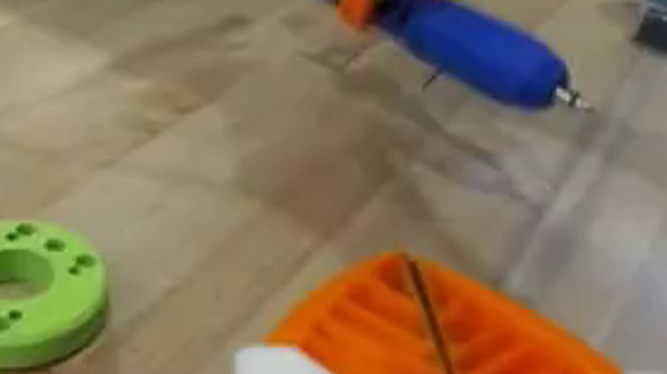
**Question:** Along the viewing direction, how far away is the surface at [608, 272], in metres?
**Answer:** about 0.507 m

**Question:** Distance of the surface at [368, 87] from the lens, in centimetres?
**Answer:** about 65.0 cm

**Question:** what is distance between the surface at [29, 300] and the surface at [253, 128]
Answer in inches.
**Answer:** about 9.3 in

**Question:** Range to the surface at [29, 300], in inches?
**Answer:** about 14.7 in

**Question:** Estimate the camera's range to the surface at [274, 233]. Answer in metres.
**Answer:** about 0.484 m

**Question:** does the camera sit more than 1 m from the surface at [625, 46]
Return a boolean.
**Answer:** false

